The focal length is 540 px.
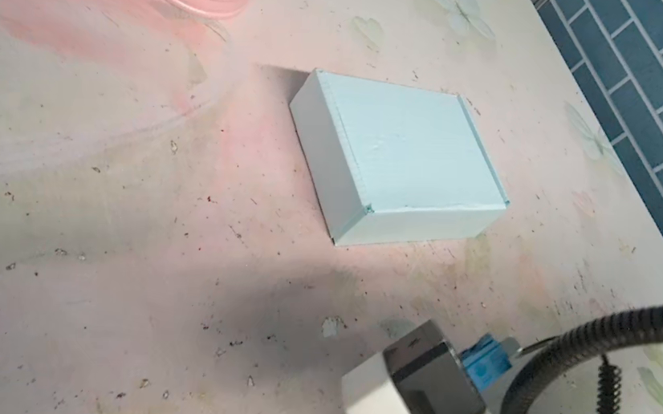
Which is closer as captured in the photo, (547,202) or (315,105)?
(315,105)

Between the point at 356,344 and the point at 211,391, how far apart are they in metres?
0.097

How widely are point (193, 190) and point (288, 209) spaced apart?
0.064m

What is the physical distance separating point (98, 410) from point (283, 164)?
0.183 metres

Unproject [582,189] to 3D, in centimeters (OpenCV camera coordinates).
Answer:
(28.8, -1.7, 60.4)

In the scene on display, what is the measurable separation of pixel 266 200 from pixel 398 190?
0.088 metres

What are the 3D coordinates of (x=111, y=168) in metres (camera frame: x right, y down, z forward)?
(-0.119, -0.019, 0.301)

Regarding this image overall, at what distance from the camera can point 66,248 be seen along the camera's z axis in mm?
268

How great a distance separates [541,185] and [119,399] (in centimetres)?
45.2

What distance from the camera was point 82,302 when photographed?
10.26 inches

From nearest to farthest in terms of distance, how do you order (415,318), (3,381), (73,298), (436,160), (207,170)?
(3,381), (73,298), (207,170), (415,318), (436,160)

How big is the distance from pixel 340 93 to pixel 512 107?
30.2 cm

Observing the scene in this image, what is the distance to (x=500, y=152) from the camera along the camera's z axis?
54.1 cm

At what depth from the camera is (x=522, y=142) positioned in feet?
1.893

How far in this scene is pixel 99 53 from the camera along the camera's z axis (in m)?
0.332

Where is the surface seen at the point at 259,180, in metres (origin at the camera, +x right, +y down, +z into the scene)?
(-0.046, -0.016, 0.354)

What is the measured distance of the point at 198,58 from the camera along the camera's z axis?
373mm

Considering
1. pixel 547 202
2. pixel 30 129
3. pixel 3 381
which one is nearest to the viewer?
pixel 3 381

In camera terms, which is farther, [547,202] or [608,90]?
[608,90]

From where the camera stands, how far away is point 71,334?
252 millimetres

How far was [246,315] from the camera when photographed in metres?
0.303

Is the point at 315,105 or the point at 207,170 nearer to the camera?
the point at 207,170

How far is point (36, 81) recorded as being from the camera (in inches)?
11.85
